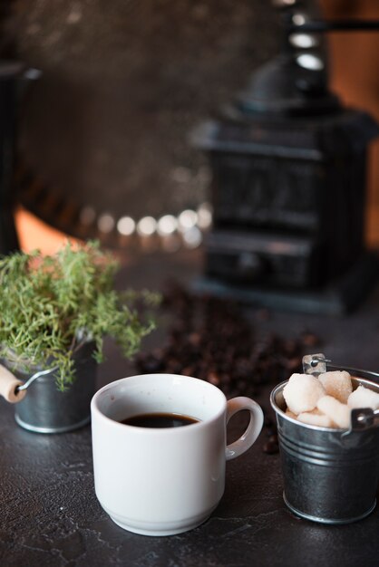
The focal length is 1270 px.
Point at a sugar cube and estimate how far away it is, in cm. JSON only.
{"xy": [303, 392], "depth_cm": 71.2}
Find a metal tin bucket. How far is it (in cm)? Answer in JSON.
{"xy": [57, 402], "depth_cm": 83.7}
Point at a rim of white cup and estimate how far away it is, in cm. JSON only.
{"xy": [158, 430], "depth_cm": 69.1}
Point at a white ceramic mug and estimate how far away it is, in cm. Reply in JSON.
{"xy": [165, 456], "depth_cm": 69.5}
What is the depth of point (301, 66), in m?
1.100
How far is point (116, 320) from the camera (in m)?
0.822
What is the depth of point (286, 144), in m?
1.072
